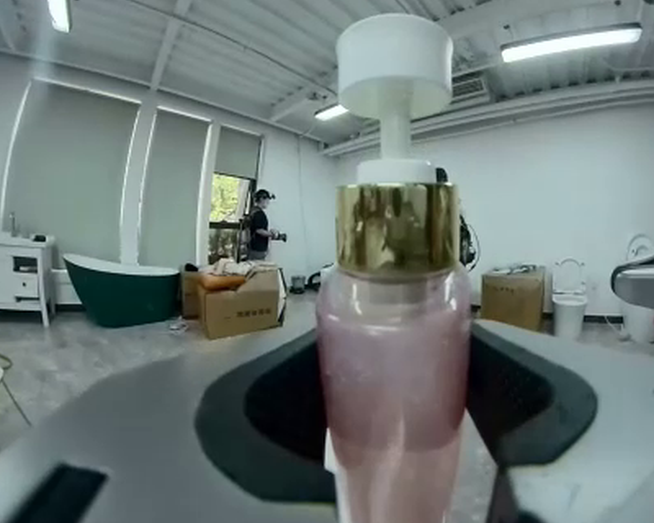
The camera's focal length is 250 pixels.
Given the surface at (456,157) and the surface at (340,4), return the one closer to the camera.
surface at (340,4)
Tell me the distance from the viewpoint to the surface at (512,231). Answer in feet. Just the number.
7.7
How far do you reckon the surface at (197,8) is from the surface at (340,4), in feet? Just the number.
4.1
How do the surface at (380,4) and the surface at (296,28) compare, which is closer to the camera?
surface at (380,4)
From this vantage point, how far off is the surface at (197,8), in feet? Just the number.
4.5
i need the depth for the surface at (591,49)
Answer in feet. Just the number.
2.9
